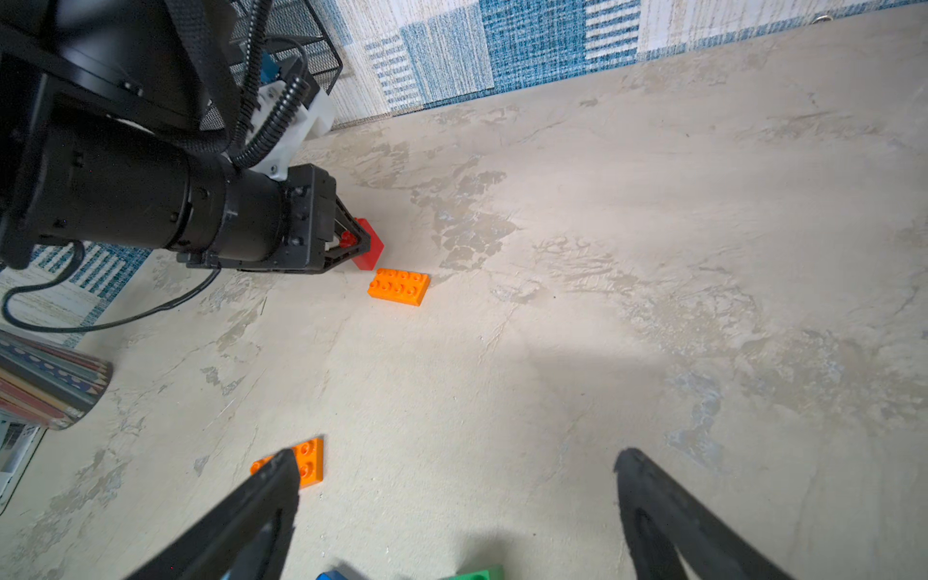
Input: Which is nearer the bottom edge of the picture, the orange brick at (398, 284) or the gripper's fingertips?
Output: The gripper's fingertips.
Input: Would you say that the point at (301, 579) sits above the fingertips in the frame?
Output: No.
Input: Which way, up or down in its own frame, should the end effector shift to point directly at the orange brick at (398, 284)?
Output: Down.
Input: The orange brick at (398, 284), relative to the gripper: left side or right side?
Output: Left.
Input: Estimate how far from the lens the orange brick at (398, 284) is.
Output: 345 mm.
